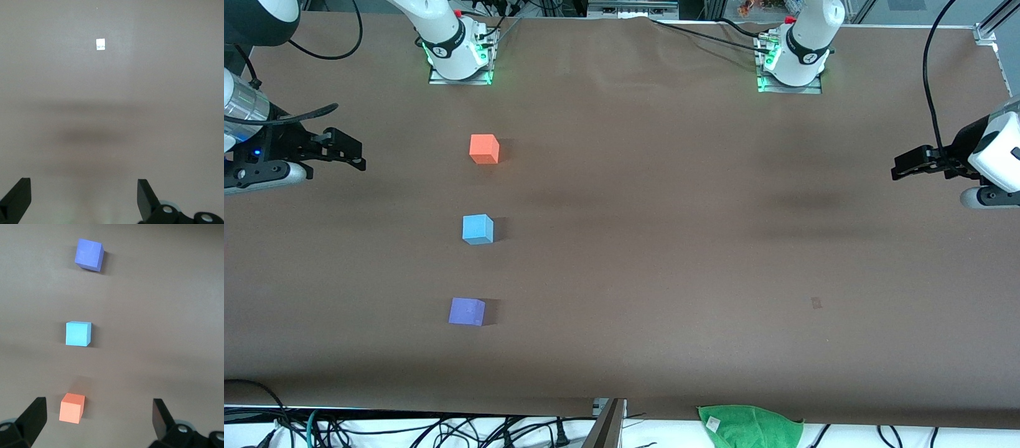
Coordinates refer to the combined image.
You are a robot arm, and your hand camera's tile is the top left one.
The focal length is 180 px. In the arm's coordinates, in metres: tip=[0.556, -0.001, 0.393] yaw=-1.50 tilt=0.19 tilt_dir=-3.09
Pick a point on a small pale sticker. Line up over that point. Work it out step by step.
Small pale sticker: pixel (100, 44)
Where the gripper would land: (93, 98)
Offset right in the picture ≈ 0.024 m
Offset up in the picture ≈ 0.155 m
Picture right, in the arm's axes = (cos(yaw), sin(yaw)) = (cos(-1.50), sin(-1.50)) = (0.071, -0.997)
Picture up, in the arm's axes = (-sin(yaw), cos(yaw)) = (0.997, 0.071)
Move = offset right * picture right + offset up * picture up = 0.024 * (0.071, -0.997) + 0.155 * (0.997, 0.071) = (0.156, -0.013) m
Target = tip + move = (0.556, -0.001) + (0.156, -0.013) = (0.712, -0.014) m
Distance to move = sqrt(0.156^2 + (-0.013)^2) = 0.157 m
Already lined up (within 0.02 m)? 0.157 >= 0.02, so no
